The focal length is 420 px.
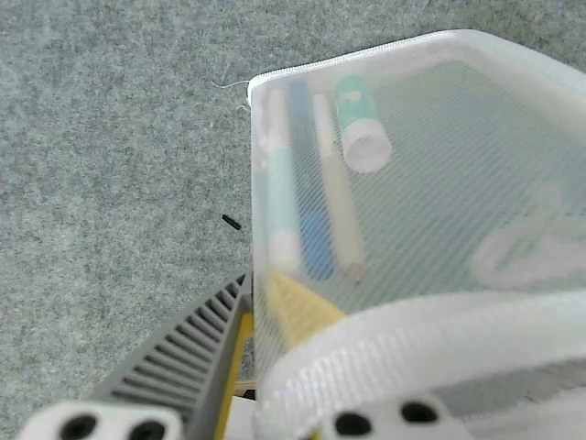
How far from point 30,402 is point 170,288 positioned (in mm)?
112

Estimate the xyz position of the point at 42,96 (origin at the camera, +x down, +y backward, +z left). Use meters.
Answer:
(-0.066, -0.232, 0.133)

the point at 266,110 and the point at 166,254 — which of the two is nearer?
the point at 266,110

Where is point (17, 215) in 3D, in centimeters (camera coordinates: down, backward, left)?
(0.0, -23.9, 15.2)

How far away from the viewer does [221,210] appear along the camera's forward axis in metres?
0.25

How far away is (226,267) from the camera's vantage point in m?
0.25

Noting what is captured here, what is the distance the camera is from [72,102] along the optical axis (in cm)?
23.3

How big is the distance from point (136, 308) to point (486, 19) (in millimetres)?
272

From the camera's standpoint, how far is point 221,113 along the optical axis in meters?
0.24

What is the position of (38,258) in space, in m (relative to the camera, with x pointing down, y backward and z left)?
(0.025, -0.243, 0.142)

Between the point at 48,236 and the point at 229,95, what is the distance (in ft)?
0.44

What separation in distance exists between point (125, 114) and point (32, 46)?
60 mm

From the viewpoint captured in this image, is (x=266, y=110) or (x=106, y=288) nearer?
(x=266, y=110)

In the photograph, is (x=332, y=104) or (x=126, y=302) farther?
(x=126, y=302)

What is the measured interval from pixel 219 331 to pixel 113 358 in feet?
0.60

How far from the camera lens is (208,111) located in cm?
23.9

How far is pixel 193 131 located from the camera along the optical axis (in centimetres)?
24.0

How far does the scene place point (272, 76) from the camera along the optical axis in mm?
237

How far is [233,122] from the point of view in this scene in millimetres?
241

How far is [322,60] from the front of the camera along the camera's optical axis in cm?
24.1

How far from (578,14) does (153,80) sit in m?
0.26
